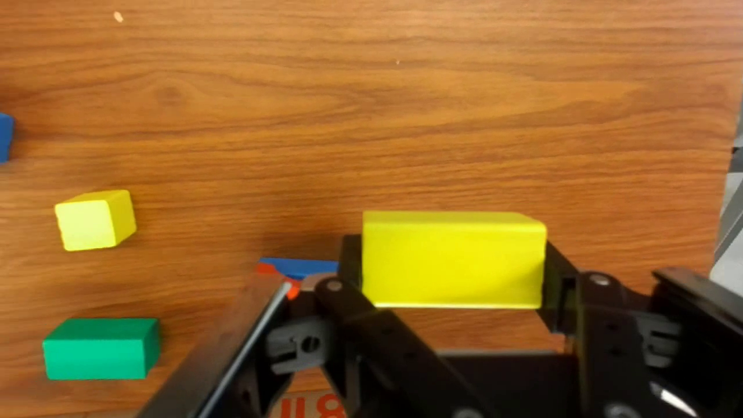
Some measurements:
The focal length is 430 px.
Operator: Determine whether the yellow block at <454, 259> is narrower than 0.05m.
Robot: yes
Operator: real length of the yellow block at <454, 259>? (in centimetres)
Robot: 6.1cm
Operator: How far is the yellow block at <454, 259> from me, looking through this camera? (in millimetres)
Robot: 145mm
